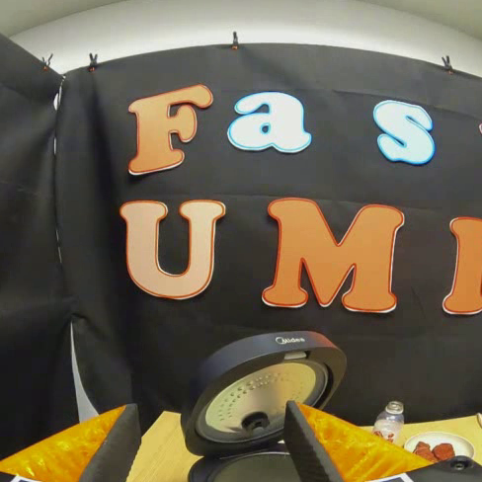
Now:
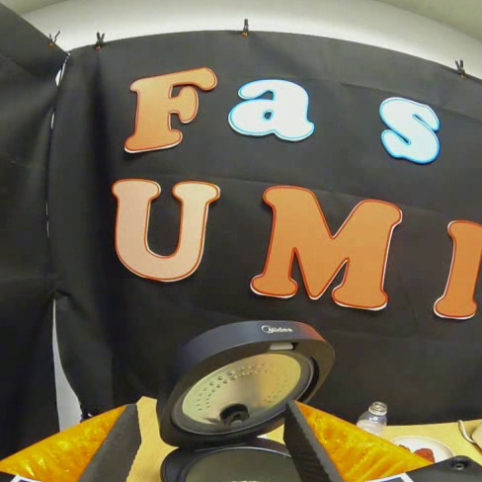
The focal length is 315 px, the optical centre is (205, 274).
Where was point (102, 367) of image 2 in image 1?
[122, 386]
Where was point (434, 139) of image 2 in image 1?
[428, 139]
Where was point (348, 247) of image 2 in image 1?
[354, 253]
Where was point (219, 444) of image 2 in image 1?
[243, 451]
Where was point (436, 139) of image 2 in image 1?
[430, 139]
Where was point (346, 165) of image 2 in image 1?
[345, 173]
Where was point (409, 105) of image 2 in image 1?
[401, 107]
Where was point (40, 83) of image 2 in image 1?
[38, 108]
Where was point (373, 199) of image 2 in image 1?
[375, 203]
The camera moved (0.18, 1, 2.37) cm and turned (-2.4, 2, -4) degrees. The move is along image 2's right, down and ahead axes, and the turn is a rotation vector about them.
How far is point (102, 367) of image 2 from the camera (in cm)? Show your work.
In image 1: (122, 386)
Lens distortion: too large to triangulate
Estimated depth ~ 100.9 cm
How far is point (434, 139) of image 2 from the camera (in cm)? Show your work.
In image 1: (428, 139)
Lens distortion: too large to triangulate
Estimated depth ~ 64.5 cm
